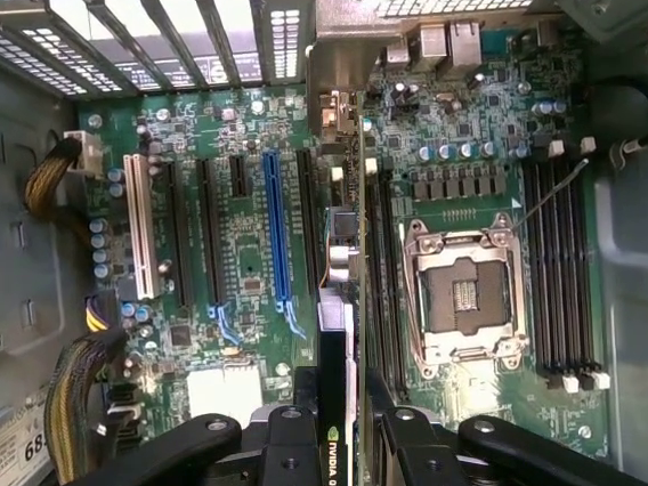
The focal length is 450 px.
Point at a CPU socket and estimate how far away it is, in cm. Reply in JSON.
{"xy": [460, 290], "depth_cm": 28.6}
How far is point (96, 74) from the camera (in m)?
0.234
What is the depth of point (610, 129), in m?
0.271
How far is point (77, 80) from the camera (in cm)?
23.9
